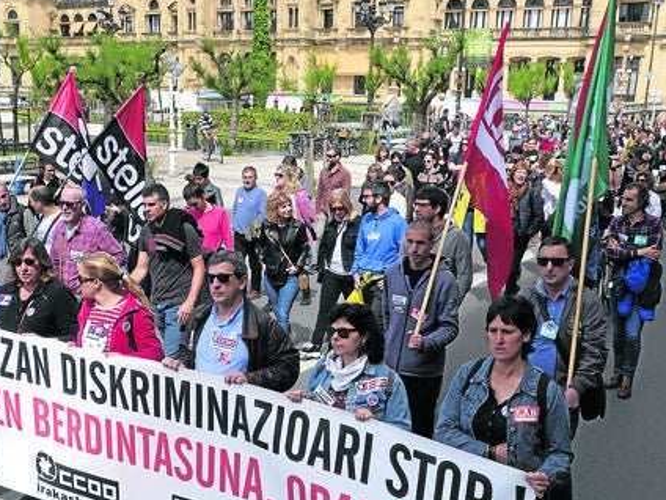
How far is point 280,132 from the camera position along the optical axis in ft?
128

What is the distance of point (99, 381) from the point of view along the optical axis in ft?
13.7

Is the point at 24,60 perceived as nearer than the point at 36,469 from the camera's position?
No

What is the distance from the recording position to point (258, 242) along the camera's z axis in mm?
8158

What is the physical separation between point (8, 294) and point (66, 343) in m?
0.83

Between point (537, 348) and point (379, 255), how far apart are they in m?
2.36

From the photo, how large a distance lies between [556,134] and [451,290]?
25.8 metres

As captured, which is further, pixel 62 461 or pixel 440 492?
pixel 62 461

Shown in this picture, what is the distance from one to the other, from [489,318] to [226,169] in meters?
23.5

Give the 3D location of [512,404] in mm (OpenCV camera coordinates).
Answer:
(802, 691, 3412)

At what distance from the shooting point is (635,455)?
593 centimetres

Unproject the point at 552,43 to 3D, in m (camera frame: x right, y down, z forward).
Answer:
(20.34, -19.19, 71.83)

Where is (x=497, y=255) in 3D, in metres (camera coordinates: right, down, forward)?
(1.15, 0.04, 5.36)

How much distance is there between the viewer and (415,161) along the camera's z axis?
1444 cm

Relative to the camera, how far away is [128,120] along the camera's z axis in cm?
731

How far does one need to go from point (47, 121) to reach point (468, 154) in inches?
190

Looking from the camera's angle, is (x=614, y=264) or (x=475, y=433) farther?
(x=614, y=264)

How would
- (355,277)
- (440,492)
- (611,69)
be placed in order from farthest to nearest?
(355,277) > (611,69) > (440,492)

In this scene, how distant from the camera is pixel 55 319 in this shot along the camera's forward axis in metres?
4.73

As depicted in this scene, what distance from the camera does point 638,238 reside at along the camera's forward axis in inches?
276

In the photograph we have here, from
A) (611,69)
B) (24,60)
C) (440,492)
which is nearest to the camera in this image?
(440,492)

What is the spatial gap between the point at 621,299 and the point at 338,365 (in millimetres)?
4086

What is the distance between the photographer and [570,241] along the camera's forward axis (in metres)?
4.97
